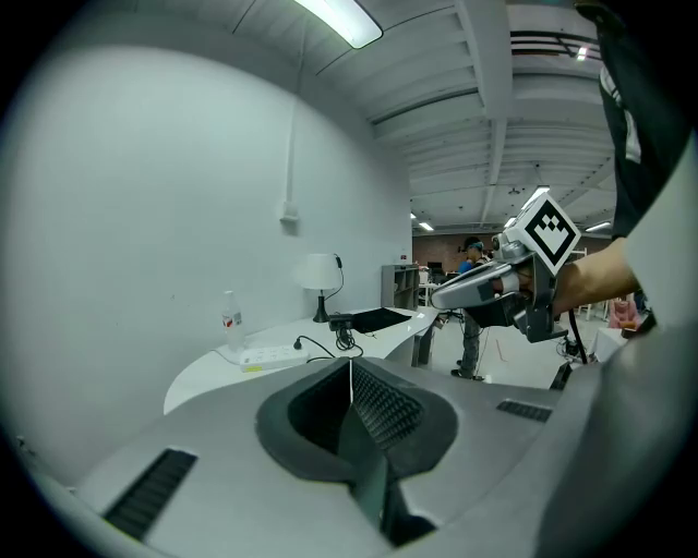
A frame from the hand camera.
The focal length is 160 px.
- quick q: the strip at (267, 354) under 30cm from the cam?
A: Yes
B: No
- B: No
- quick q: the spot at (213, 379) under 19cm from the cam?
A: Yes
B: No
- B: No
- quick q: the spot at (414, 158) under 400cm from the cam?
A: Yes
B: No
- A: Yes
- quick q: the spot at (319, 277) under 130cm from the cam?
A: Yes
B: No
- A: Yes
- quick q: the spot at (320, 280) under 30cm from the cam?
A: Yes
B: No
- B: No
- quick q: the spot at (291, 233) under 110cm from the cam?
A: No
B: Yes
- B: Yes
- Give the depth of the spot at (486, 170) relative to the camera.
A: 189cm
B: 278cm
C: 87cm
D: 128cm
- A: 189cm
